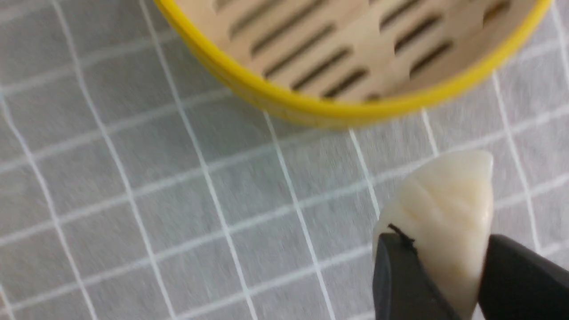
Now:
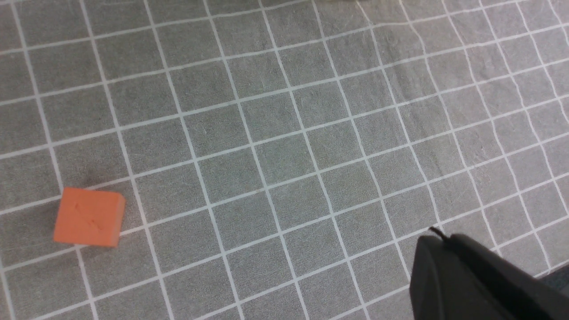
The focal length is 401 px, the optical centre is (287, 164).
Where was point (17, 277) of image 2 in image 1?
out of view
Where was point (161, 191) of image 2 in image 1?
out of view
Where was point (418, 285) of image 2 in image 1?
on the gripper
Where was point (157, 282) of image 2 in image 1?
out of view
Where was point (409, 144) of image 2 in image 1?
out of view
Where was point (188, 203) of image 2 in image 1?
out of view
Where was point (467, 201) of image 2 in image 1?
out of view
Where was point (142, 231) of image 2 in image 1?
out of view
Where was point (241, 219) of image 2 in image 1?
out of view
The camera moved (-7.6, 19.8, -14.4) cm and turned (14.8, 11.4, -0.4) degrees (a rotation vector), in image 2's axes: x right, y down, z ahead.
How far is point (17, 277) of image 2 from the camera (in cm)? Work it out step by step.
Match in image 1: out of view, so can't triangulate
Depth ≈ 27.8 cm
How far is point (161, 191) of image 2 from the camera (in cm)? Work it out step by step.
Match in image 1: out of view, so can't triangulate
Depth ≈ 31.7 cm
